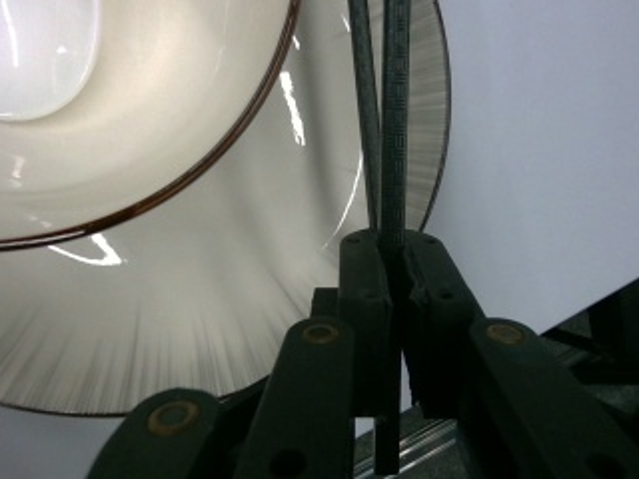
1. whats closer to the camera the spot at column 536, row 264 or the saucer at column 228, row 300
It's the saucer at column 228, row 300.
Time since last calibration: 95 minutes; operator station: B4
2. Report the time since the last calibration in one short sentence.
The last calibration was 95 minutes ago.
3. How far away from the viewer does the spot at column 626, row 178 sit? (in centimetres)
Its depth is about 20.3 cm.
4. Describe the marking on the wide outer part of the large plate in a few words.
Fine radiating lines
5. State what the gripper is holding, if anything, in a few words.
Dark, thin chopstick-like sticks
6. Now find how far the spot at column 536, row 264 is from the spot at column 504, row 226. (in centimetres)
Looks like 2.8 cm.
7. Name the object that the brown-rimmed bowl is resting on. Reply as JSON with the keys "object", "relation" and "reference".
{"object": "brown-rimmed bowl", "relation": "on", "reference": "large plate"}
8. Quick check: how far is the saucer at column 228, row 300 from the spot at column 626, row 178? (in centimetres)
Just about 19.7 cm.
